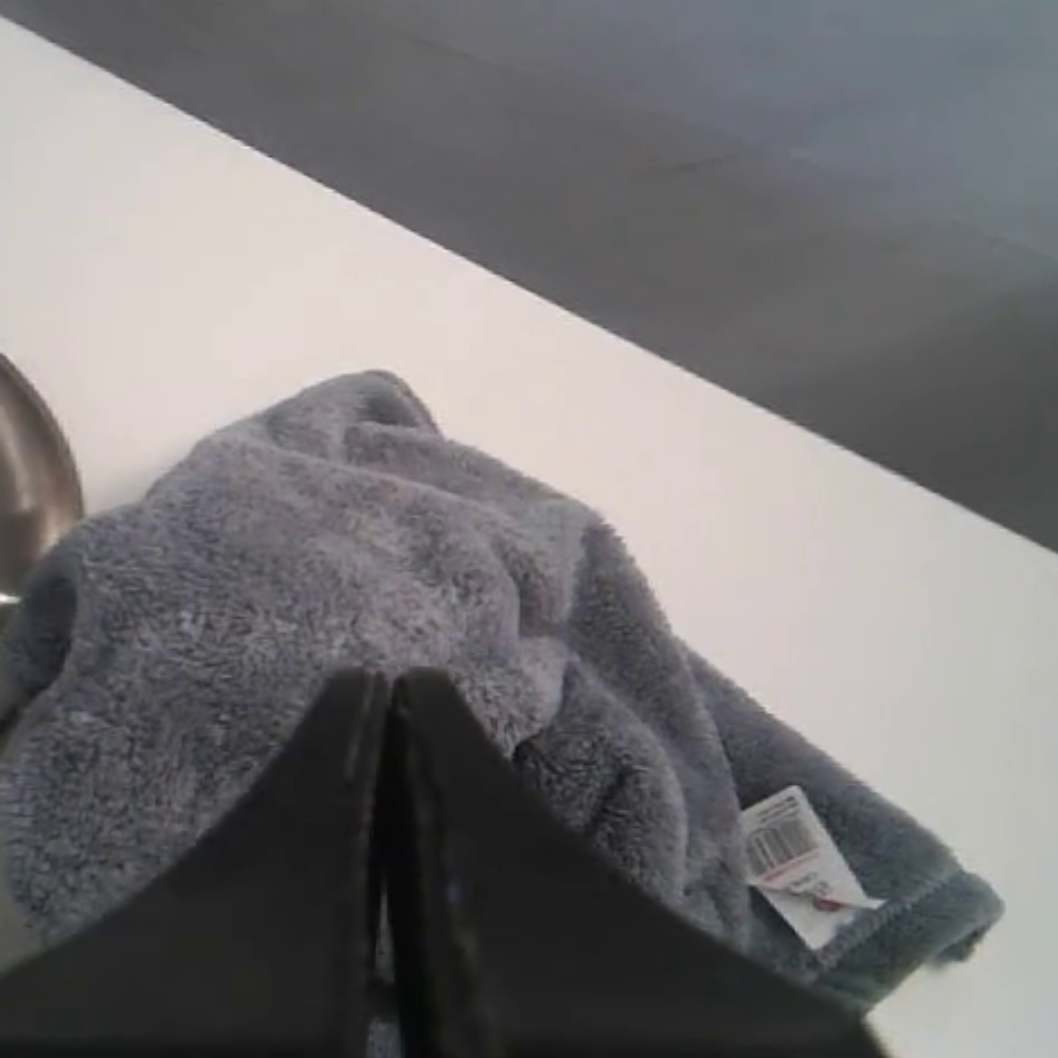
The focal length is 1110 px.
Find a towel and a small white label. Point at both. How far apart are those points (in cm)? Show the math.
Towel: at (323, 539), depth ≈ 30.8 cm
Small white label: at (798, 867), depth ≈ 36.8 cm
Gap in the image plane ≈ 18.9 cm
Depth gap = 36.8 − 30.8 = 6.0 cm
Distance = √(gap in the image plane² + depth gap²) = √(18.9² + 6.0²) = 19.8 cm
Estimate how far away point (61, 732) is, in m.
0.272
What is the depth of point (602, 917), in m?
0.072
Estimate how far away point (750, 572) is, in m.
0.481
